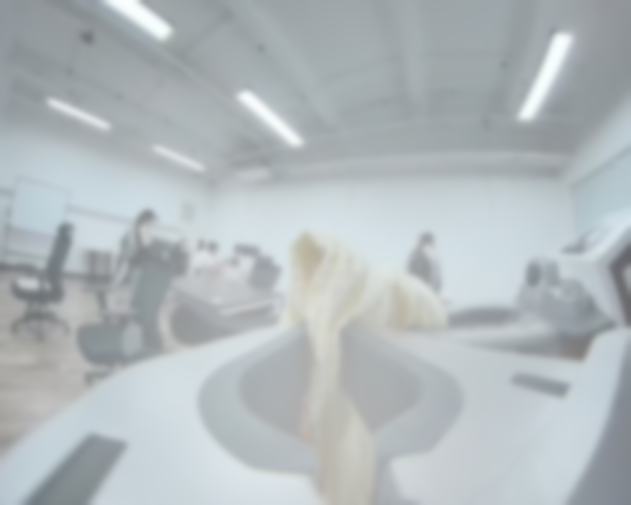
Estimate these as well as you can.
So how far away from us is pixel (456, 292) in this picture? Roughly 303 cm.
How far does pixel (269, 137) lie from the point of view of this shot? It's about 398 cm away.
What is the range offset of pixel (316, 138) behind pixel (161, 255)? Around 190 cm deeper.
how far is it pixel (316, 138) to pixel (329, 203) Straight line: 143 cm.
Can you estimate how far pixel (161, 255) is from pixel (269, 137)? It's about 373 cm.
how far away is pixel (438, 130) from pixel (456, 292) 313 cm
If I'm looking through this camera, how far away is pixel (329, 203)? About 424 cm.
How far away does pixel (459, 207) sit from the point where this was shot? Its depth is about 306 cm.
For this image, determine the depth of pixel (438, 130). It's about 314 cm away.
